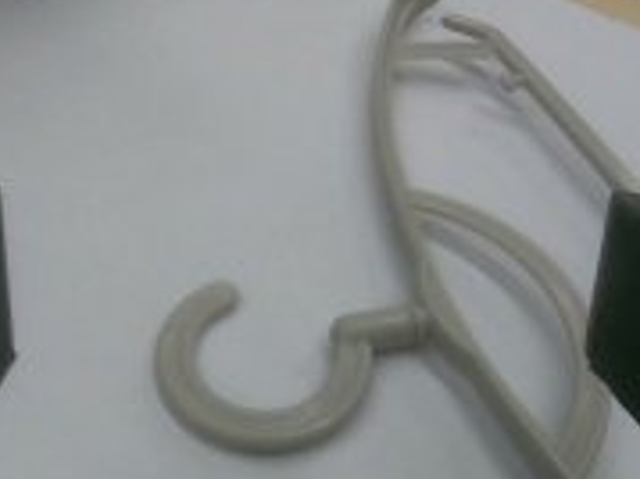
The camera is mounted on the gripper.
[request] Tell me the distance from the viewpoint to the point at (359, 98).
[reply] Around 355 mm.
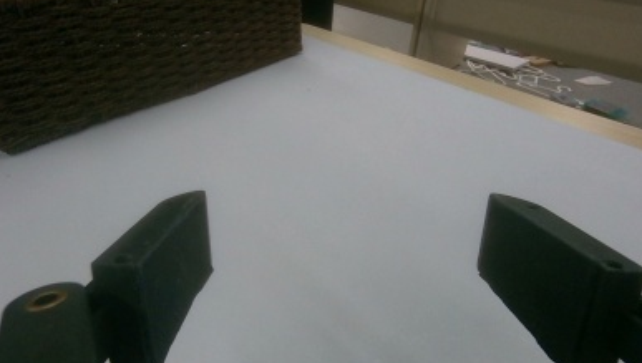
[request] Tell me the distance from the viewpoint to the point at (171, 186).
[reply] Around 295 mm.
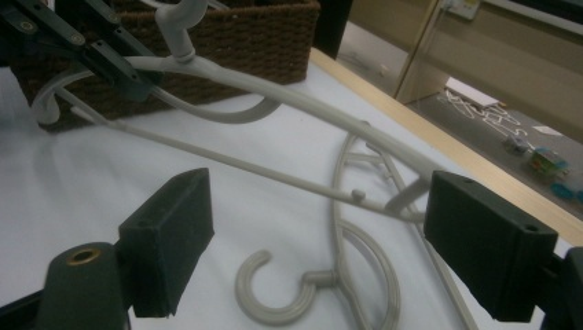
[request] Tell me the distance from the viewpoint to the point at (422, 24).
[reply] Around 1572 mm.
